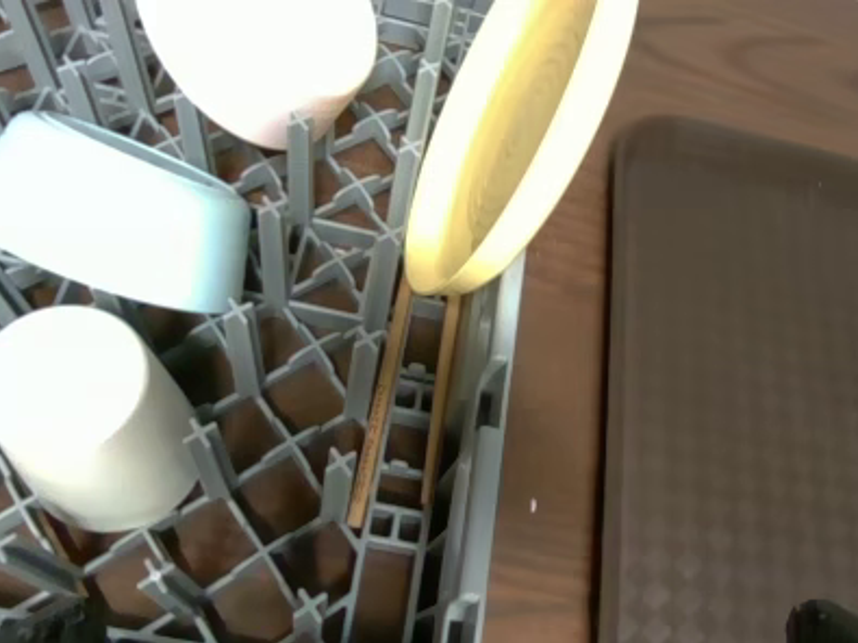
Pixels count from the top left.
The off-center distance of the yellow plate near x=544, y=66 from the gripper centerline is 0.050 m right.
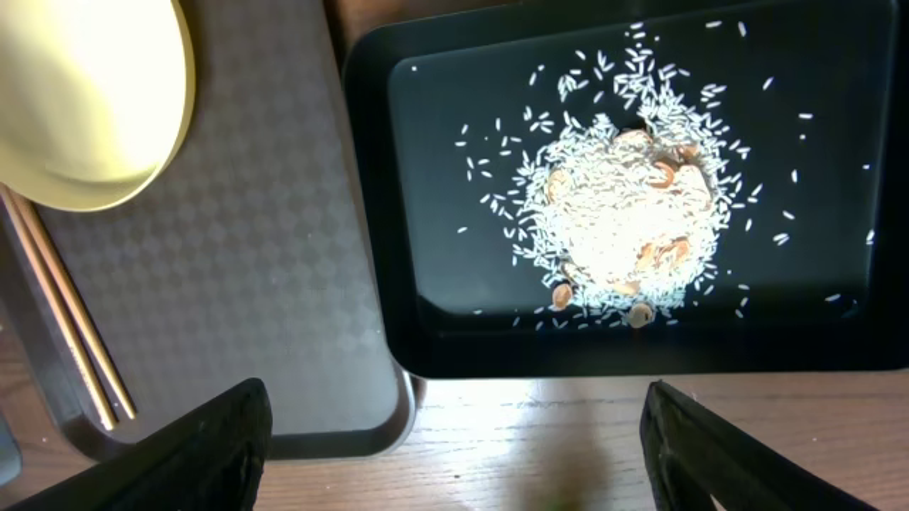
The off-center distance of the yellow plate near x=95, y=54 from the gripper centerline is 0.224 m left.
